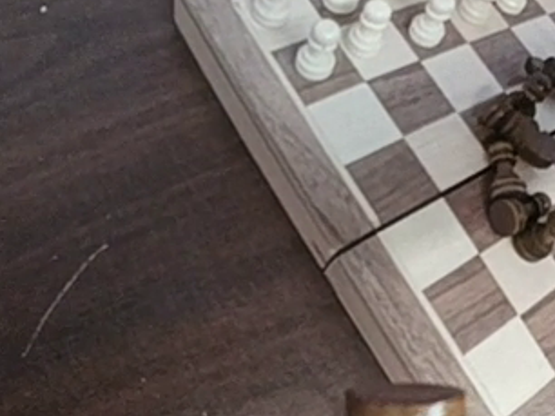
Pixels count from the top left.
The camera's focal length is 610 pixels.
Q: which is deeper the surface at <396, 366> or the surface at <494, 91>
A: surface at <494, 91>
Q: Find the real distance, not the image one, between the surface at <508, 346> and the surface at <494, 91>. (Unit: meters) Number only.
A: 0.118
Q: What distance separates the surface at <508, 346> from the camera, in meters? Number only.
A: 0.222
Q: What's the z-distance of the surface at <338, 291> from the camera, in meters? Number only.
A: 0.238
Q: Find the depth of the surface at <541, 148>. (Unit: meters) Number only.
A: 0.242
